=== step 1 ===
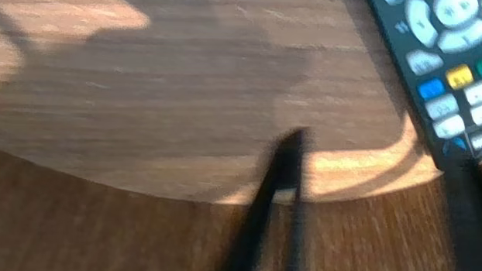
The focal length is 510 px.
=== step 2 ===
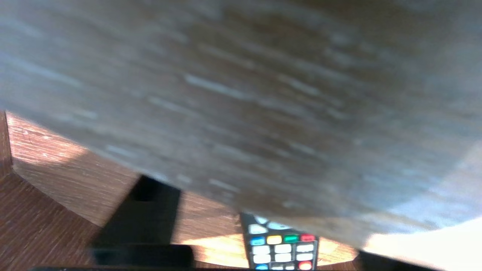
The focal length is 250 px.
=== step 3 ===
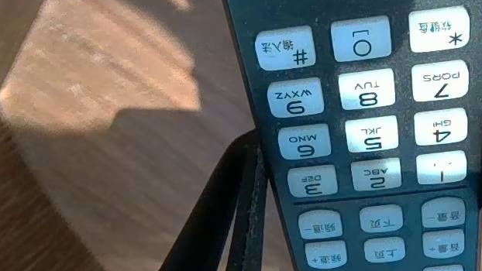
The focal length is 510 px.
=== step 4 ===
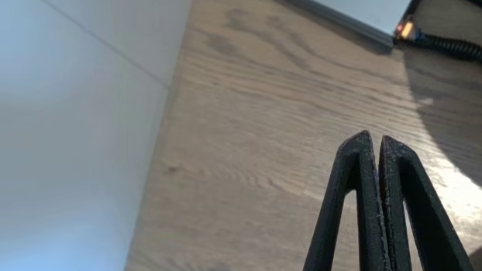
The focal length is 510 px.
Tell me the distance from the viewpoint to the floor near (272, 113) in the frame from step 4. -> 82.9 cm
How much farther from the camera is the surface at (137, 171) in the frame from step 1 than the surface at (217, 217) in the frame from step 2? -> 5.3 cm
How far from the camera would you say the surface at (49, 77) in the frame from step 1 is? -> 19.7 cm
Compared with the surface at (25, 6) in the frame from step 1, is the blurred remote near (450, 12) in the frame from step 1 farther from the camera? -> no
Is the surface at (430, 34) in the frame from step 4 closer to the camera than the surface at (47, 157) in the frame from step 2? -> no
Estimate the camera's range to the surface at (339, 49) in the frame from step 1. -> 18.1 cm
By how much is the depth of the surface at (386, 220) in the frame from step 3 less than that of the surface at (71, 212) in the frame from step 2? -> 4.6 cm
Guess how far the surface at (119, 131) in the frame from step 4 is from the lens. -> 73.7 cm
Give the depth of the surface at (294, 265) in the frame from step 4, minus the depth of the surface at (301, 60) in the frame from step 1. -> 57.4 cm
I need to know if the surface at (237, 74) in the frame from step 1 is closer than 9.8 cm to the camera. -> no
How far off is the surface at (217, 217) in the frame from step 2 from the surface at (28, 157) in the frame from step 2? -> 12.1 cm
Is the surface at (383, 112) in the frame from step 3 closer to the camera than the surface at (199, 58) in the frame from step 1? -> yes
